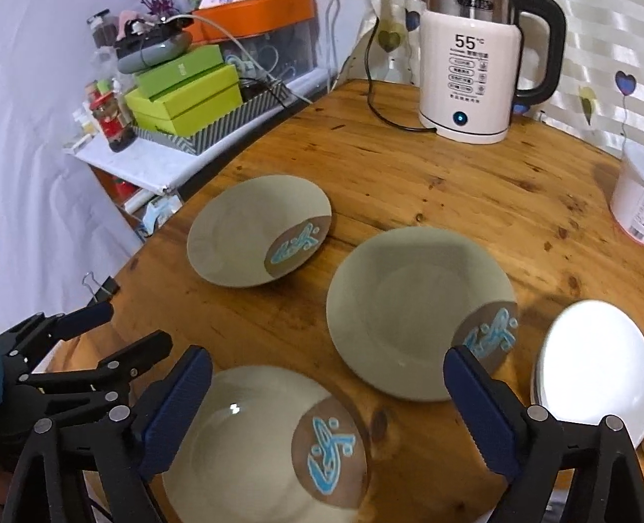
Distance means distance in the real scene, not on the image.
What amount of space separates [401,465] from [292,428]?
0.256 ft

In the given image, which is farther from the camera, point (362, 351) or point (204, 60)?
point (204, 60)

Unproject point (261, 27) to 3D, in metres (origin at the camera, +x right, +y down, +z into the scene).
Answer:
(-0.113, -0.433, 0.442)

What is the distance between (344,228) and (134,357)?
21.9 cm

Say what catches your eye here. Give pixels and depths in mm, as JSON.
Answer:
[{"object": "round wooden table", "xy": [427, 183], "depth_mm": 324}, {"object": "white electric kettle", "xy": [472, 68], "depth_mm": 286}]

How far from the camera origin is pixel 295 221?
0.982ft

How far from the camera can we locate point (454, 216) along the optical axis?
28.9 cm

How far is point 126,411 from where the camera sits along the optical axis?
6.8cm

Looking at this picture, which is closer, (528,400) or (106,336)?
(528,400)

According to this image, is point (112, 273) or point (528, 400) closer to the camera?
point (528, 400)

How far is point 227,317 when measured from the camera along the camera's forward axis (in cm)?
25.7

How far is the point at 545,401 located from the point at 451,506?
0.094 m

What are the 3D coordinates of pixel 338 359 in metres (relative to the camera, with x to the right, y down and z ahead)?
(0.012, 0.073, 0.221)

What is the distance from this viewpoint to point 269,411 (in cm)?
19.7

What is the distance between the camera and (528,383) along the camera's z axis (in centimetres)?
18.0

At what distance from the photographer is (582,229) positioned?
254 millimetres

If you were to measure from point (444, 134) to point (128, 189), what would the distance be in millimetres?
921

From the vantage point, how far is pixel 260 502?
0.157 meters
